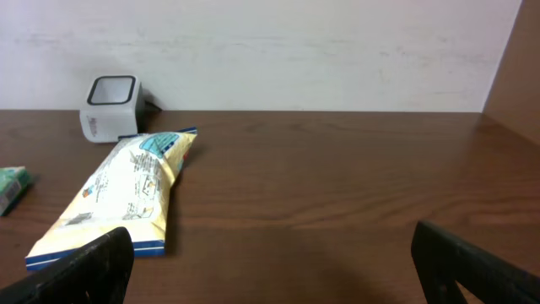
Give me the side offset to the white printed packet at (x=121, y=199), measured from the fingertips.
Around 16.3 cm left.
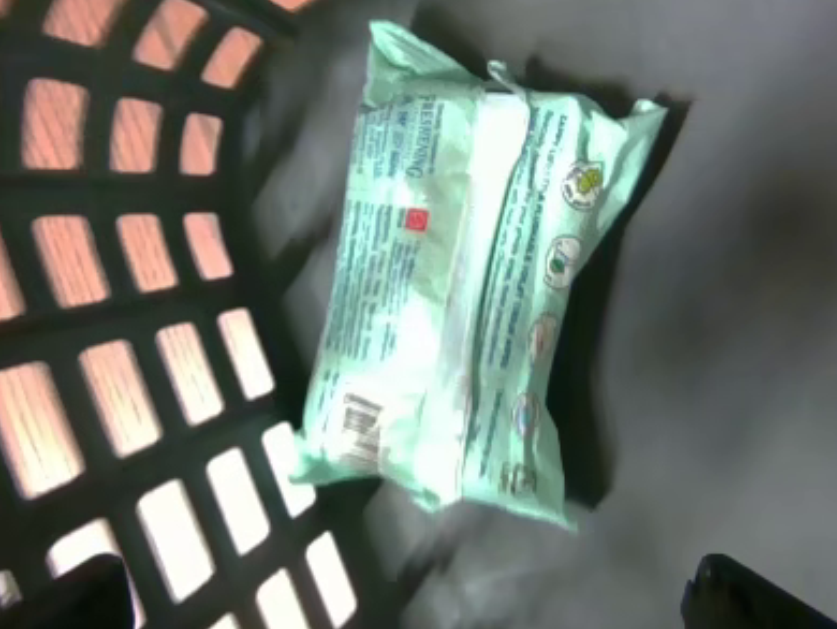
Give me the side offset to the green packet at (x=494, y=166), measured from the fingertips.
Around 2.2 cm right.
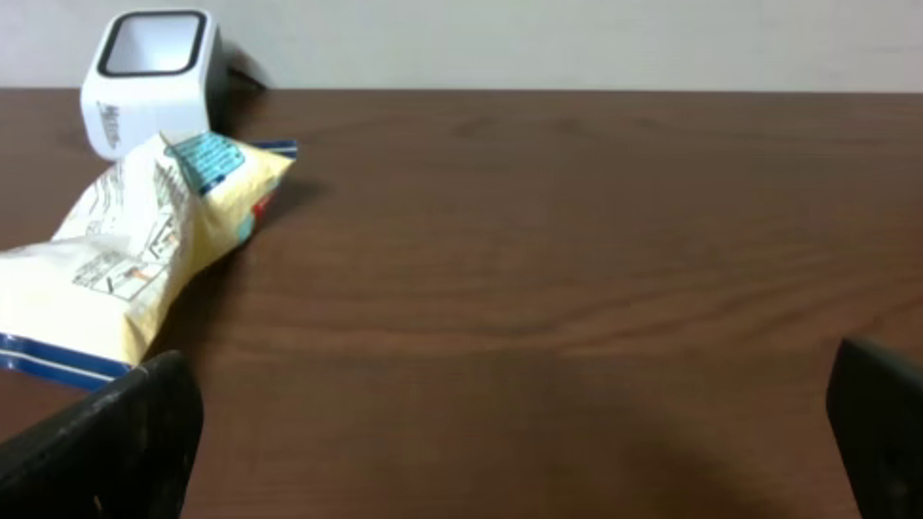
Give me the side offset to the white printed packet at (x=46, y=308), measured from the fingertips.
Around 19.8 cm left.
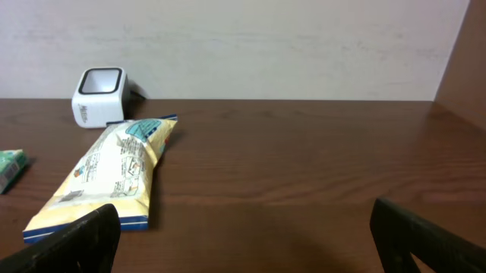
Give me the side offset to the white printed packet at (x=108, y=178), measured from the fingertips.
Around 16.4 cm left.
